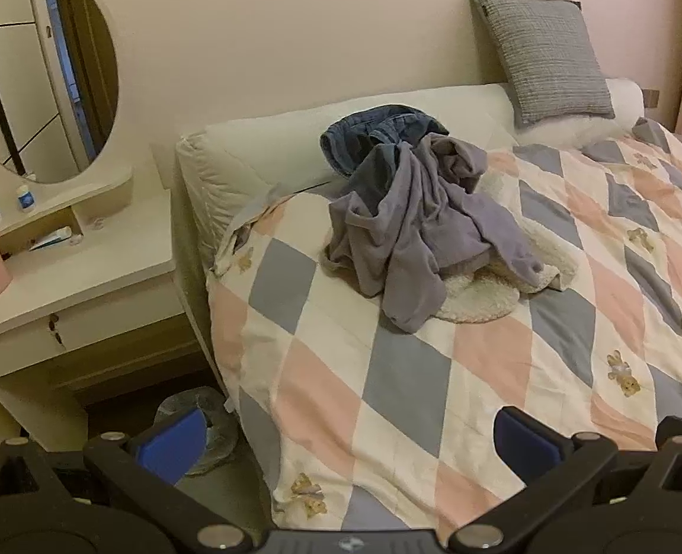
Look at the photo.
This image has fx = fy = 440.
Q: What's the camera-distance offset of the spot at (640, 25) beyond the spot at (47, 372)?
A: 7.1 in
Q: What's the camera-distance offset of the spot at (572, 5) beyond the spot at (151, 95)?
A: 6.2 in
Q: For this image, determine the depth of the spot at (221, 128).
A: 36.6 in
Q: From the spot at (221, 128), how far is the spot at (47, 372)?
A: 34.0 in
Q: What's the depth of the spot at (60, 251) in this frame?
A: 35.4 in
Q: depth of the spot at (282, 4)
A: 35.9 in
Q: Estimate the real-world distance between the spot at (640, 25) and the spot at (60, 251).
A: 84.2 in
